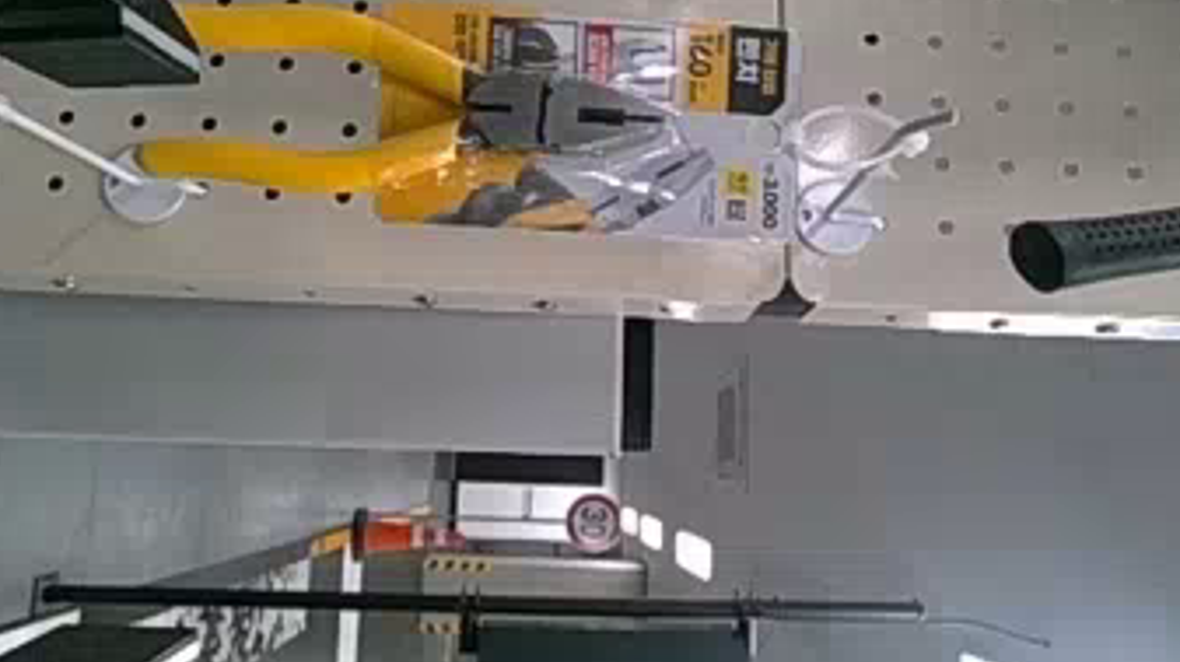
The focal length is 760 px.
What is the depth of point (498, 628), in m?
1.965
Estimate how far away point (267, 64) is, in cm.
32.0
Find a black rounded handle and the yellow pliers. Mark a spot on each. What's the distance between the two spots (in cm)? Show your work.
Black rounded handle: pixel (1076, 253), depth ≈ 22.4 cm
Yellow pliers: pixel (509, 113), depth ≈ 22.9 cm
Gap in the image plane ≈ 17.5 cm
Depth gap = 22.9 − 22.4 = 0.5 cm
Distance = √(gap in the image plane² + depth gap²) = √(17.5² + 0.5²) = 17.5 cm
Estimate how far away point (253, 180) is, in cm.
22.6
